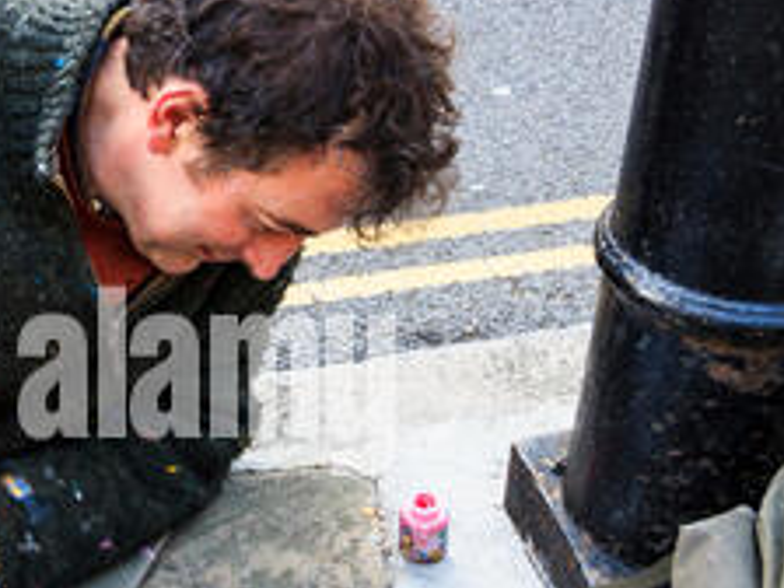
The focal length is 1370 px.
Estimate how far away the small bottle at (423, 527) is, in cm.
270.5
